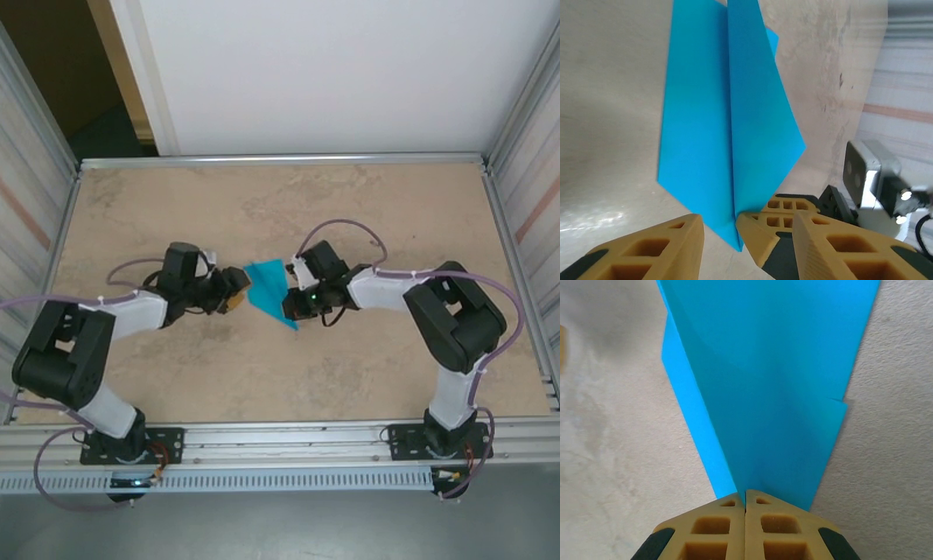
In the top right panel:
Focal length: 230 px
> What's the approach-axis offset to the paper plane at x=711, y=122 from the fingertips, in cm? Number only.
6.6
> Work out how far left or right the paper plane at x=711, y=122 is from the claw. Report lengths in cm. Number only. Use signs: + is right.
-2.2
